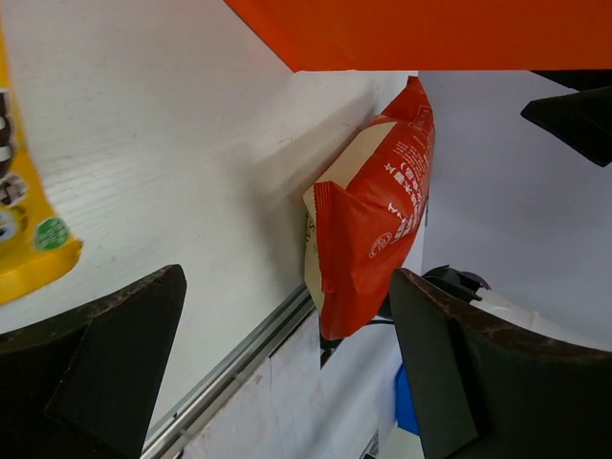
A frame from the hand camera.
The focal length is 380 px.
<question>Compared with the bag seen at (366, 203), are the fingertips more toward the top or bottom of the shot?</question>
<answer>Bottom.</answer>
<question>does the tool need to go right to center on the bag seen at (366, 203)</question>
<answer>Yes.</answer>
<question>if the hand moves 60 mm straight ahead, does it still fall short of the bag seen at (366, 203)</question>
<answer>Yes.</answer>
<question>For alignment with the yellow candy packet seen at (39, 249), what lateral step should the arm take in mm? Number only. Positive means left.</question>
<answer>+107</answer>
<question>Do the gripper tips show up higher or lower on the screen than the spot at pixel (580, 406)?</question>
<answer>Higher.</answer>
